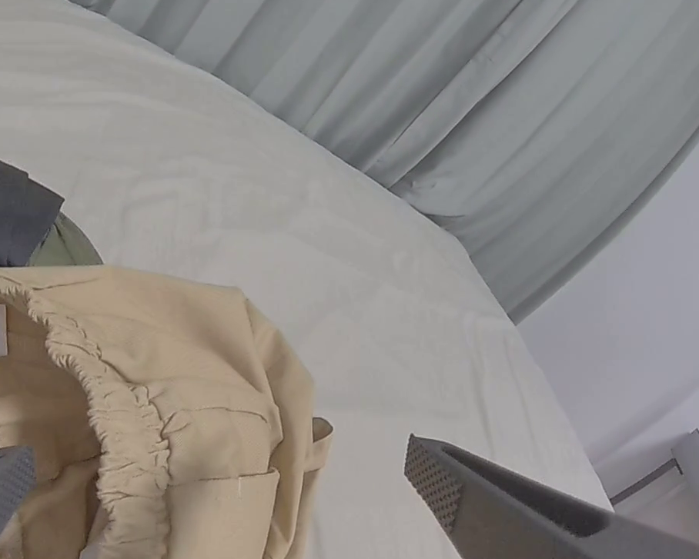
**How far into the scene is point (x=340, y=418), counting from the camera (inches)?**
Somewhere near 15.7 inches.

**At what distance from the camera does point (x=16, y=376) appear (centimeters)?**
Approximately 14.6 centimeters.

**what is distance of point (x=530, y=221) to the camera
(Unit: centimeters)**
About 182.4 centimeters.

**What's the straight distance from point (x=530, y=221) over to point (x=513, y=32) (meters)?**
It's about 0.874 meters.

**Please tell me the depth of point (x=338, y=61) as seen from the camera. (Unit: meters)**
It's about 1.099 meters away.

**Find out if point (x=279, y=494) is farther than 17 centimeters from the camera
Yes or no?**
yes

